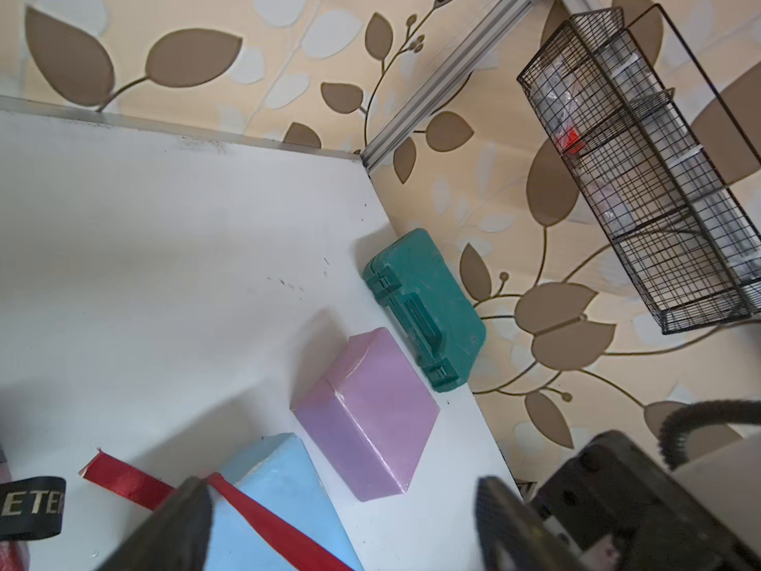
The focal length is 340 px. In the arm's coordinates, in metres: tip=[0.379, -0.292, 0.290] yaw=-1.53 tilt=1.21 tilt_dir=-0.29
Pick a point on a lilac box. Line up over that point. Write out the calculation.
Lilac box: pixel (367, 410)
Spot straight below the gripper: (121, 539)
Gap right in the image: about 0.184 m
Gap up in the image: about 0.110 m
Image right, in the arm's axes = (cos(yaw), sin(yaw)) = (cos(-1.53), sin(-1.53)) = (0.041, -0.999)
Image up, in the arm's axes = (-sin(yaw), cos(yaw)) = (0.999, 0.041)
Move = gap right * image right + gap up * image up = 0.184 * (0.041, -0.999) + 0.110 * (0.999, 0.041) = (0.117, -0.179) m
Goal = tip + move = (0.379, -0.292) + (0.117, -0.179) = (0.496, -0.471) m
Length of the move = sqrt(0.117^2 + (-0.179)^2) = 0.214 m
Already lined up (within 0.02 m)? 0.214 >= 0.02, so no
